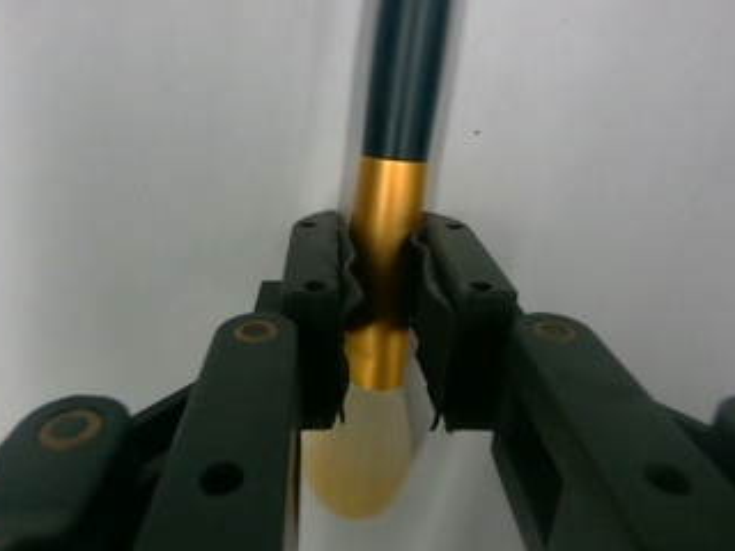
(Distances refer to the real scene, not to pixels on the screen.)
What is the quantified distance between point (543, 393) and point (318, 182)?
7.0 centimetres

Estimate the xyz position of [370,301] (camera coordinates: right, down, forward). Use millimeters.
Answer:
(1, 6, 107)

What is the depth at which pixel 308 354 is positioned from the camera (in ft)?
0.273

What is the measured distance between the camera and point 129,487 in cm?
5.9

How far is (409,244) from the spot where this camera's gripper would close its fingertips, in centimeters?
1.6

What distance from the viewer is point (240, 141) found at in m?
0.112

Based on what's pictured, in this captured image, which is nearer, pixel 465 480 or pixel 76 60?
pixel 76 60

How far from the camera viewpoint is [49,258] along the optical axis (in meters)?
0.117

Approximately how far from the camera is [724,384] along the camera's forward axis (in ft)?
0.478

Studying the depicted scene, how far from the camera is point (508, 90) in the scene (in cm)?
11.6

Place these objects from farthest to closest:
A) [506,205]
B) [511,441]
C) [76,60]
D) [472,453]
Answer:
[472,453], [506,205], [76,60], [511,441]

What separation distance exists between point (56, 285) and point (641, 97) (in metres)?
0.148

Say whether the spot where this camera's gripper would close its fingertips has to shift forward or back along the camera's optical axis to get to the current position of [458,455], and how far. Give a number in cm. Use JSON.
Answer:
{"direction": "forward", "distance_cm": 3.6}

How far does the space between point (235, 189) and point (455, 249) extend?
0.055 meters

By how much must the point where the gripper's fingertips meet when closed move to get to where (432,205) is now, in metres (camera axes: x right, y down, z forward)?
(0.011, -0.024, 0.012)

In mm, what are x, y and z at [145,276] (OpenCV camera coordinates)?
(-55, 0, 121)

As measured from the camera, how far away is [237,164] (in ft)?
0.374

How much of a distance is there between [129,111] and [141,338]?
0.185 feet

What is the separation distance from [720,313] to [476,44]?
0.097 meters

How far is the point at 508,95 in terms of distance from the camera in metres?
0.117

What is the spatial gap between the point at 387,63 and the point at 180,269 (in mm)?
69

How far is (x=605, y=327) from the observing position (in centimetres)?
13.8

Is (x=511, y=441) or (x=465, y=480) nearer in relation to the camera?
(x=511, y=441)

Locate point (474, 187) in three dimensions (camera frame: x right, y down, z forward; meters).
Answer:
(0.026, -0.022, 0.124)

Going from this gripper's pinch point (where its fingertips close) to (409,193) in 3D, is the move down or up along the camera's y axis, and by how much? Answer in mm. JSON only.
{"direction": "up", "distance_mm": 23}

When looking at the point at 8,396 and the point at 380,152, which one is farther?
the point at 8,396

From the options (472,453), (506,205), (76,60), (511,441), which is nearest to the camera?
(511,441)
